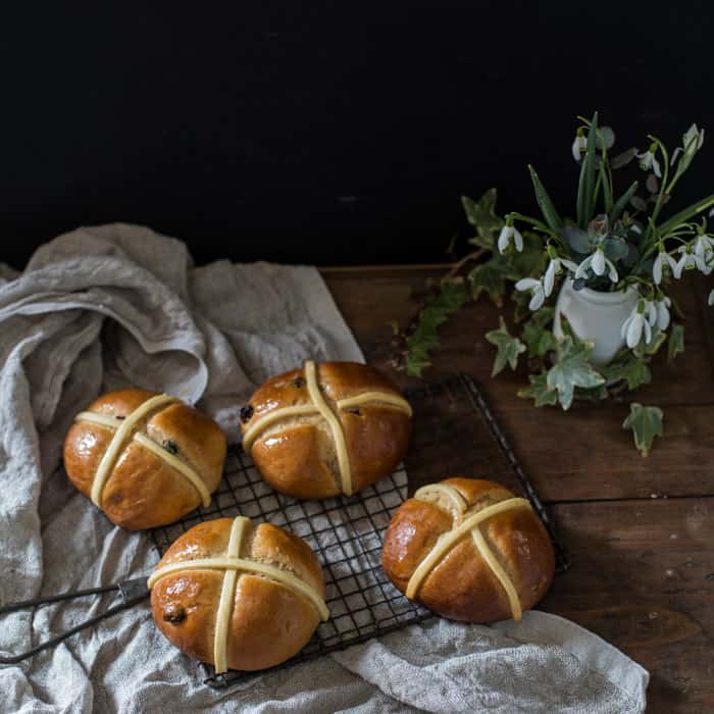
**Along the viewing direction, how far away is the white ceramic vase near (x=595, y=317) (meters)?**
0.915 m

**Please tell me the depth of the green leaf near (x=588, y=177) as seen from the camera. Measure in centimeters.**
86.6 cm

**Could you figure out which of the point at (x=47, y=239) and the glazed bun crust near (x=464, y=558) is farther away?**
the point at (x=47, y=239)

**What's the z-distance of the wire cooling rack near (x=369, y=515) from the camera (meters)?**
0.908 m

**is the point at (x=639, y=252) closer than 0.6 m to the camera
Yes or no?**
no

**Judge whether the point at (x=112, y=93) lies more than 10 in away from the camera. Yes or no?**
yes

